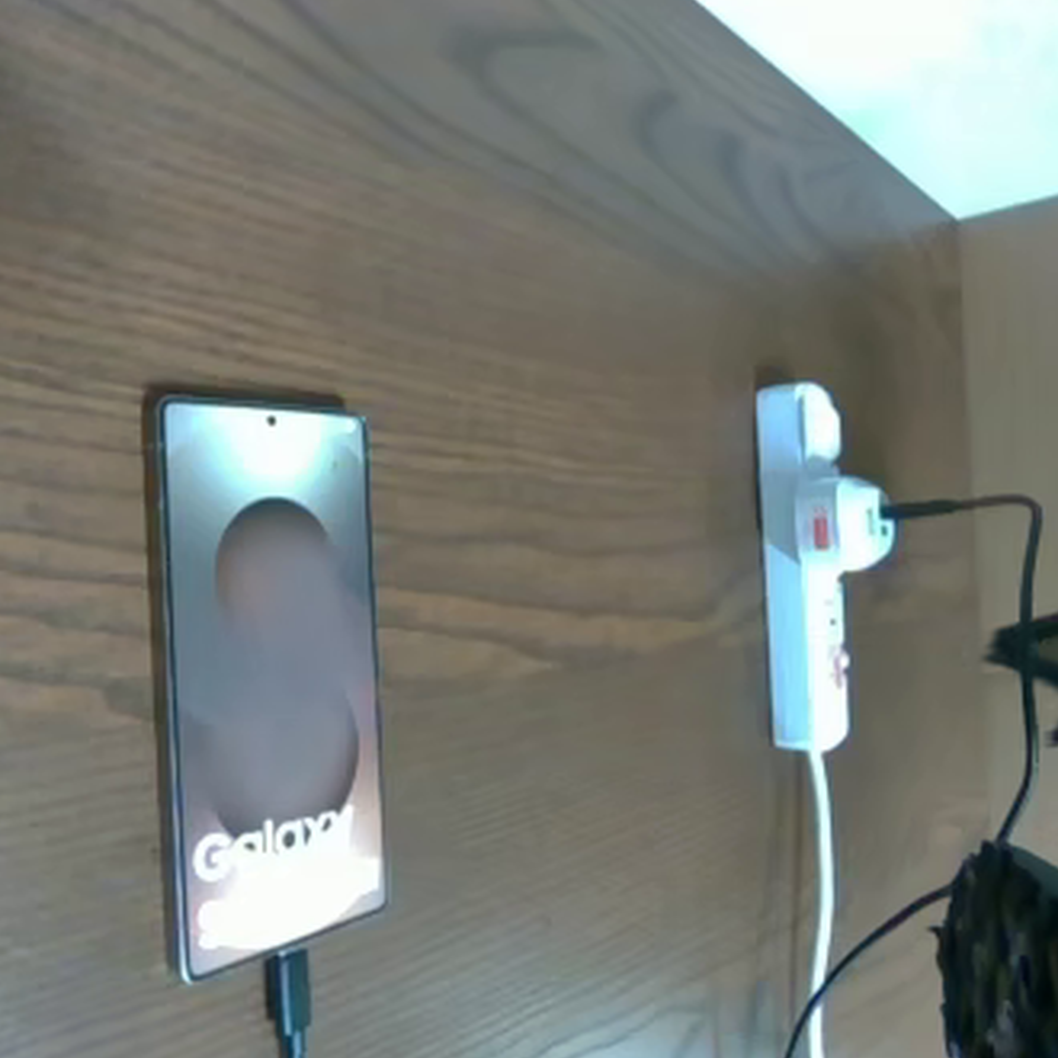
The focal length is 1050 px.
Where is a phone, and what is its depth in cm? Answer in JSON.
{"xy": [267, 601], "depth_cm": 30.9}
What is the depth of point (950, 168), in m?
0.816
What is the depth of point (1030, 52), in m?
0.647
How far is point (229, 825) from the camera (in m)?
0.295
